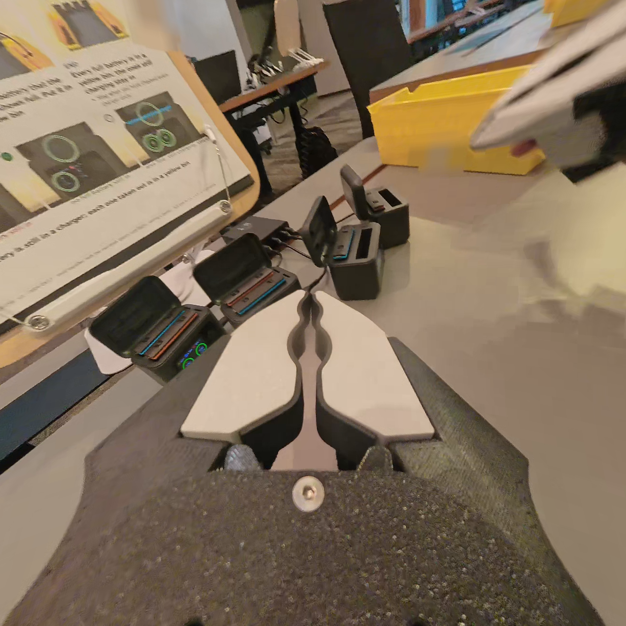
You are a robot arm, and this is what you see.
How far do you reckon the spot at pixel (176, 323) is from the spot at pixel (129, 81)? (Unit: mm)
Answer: Approx. 240 mm.
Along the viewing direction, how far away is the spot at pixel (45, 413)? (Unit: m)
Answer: Approx. 0.292 m.
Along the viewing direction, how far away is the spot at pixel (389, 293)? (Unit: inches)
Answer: Approx. 10.9 in.
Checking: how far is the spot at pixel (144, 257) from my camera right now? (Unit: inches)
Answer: Approx. 9.6 in.
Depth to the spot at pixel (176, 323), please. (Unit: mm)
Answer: Approx. 249 mm.
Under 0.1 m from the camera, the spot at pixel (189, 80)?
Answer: Nope.
